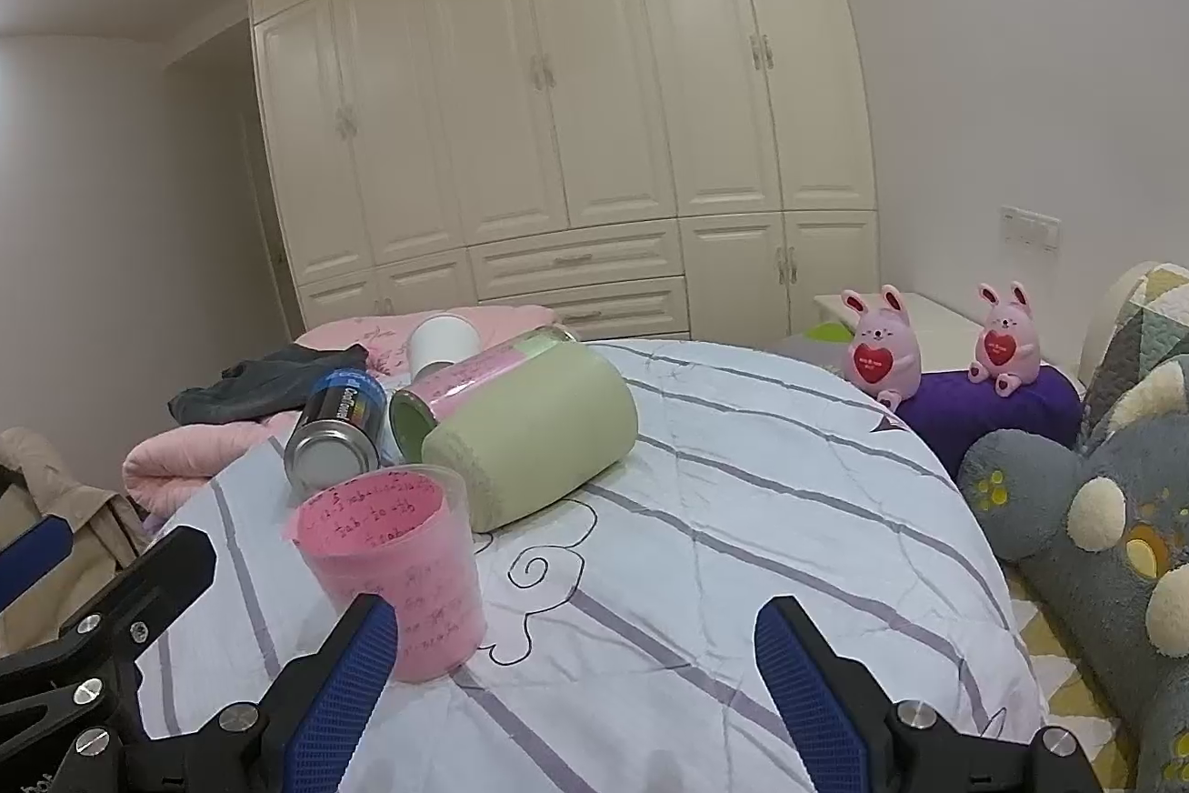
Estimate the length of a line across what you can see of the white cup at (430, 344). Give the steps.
Physical size ~ 6.5 cm
Endpoints: (406, 355), (474, 327)
Size in pixels = sqrt((474 - 406)**2 + (355 - 327)**2) = 74 px
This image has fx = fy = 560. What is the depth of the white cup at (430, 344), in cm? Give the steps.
Depth = focal length * physical size / size in pixels = 560 * 6.5 / 74 = 49.2 cm
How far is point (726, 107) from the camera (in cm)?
168.4
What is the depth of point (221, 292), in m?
2.875
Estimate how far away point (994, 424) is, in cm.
62.6
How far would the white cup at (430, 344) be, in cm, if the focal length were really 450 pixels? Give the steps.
Depth = focal length * physical size / size in pixels = 450 * 6.5 / 74 = 39.5 cm
